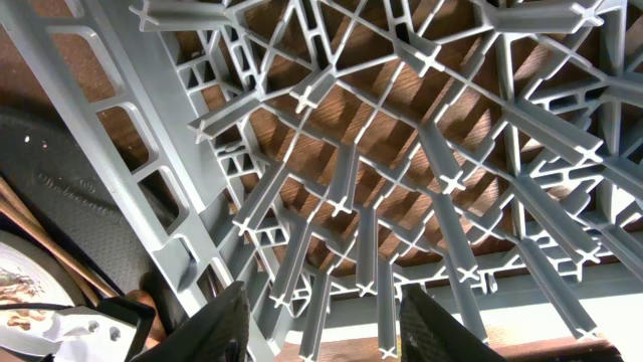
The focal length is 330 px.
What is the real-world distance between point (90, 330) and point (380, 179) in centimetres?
26.1

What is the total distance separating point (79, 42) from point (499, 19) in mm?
288

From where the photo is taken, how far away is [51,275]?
1.079ft

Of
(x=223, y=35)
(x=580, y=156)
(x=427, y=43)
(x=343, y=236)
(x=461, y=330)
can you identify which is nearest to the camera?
(x=461, y=330)

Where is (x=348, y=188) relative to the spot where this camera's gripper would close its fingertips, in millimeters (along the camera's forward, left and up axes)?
(70, -15, 31)

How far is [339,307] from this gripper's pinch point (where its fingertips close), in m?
0.225

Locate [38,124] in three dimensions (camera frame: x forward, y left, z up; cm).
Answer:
(27.7, 24.0, 4.8)

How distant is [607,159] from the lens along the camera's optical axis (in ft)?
0.667

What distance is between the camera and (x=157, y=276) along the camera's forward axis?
0.334 meters

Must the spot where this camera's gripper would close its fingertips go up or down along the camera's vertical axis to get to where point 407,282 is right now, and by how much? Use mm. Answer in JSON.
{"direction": "down", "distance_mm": 50}

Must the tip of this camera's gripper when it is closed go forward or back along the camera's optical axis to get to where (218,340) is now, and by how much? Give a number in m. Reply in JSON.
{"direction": "back", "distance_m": 0.025}

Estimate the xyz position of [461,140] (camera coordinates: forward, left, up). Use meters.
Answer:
(0.229, -0.101, 0.028)

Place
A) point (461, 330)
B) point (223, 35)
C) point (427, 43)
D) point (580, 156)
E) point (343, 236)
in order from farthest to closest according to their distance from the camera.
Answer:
point (343, 236) > point (223, 35) > point (427, 43) > point (580, 156) > point (461, 330)

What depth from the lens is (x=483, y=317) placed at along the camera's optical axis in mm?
259

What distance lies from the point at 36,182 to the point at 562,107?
432mm

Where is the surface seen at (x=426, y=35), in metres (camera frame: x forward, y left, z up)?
(0.199, -0.066, 0.089)

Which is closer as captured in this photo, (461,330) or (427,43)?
(461,330)

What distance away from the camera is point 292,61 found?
0.218 metres

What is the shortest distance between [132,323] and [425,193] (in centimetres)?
25.3

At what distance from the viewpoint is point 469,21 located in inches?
7.60

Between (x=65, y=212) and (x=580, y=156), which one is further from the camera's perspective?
(x=65, y=212)

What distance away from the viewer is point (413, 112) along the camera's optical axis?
0.227m

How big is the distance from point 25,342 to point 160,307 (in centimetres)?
21.6

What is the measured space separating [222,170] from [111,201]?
0.134 meters

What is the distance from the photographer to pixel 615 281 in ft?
0.791

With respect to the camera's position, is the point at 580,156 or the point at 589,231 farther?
the point at 589,231

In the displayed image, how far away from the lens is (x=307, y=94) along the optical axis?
0.129 m
